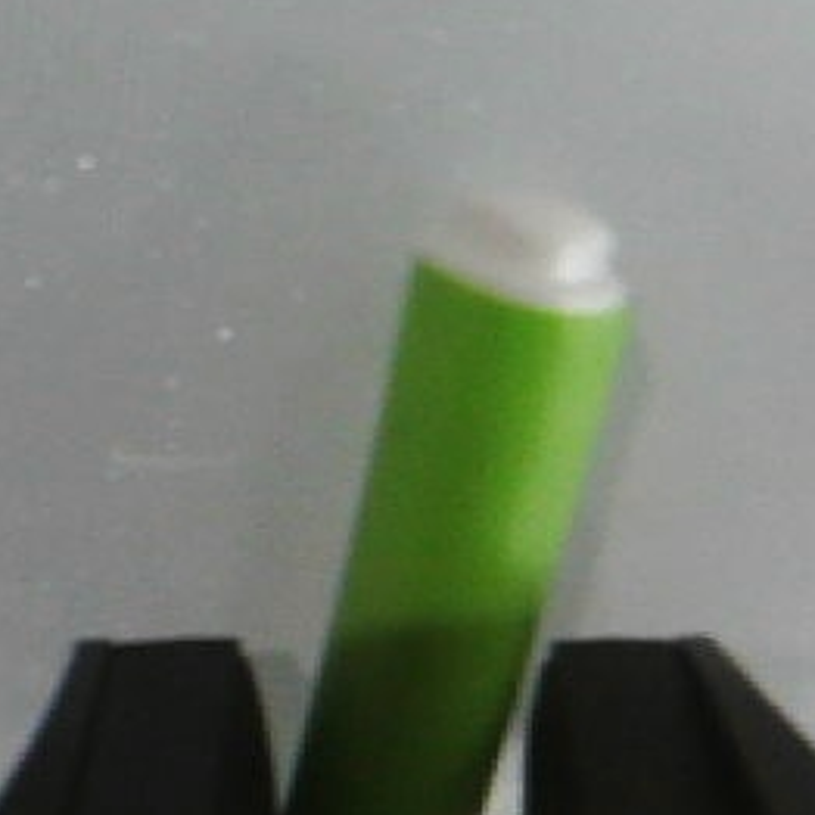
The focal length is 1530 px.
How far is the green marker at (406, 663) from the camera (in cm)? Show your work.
True span ≈ 1.4 cm
Endpoints: (328, 645), (519, 690)
Span in the image = √((519 - 328)² + (690 - 645)²) = 196 px
Depth = focal length · true span / span in the image = 1530 · 1.4 / 196 = 10.9 cm
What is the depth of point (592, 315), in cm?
10.4
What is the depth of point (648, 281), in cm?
11.4
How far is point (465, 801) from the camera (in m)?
0.113
